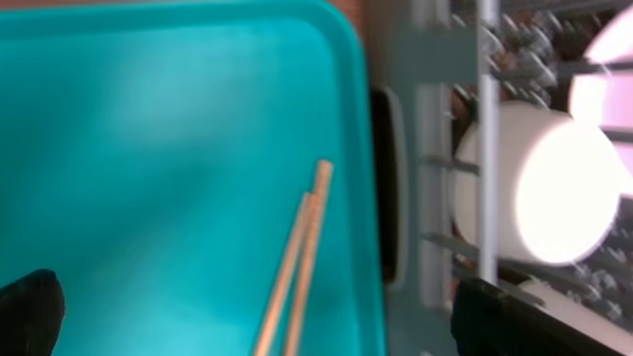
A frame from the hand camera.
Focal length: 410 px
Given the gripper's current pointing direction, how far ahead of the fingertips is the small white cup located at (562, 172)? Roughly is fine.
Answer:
Approx. 16 centimeters.
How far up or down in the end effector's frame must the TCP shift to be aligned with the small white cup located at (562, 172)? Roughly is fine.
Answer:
6 centimeters down.
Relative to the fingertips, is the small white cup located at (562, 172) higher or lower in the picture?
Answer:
Higher.
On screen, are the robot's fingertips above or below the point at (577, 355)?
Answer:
Above.
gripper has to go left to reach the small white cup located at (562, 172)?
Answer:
No
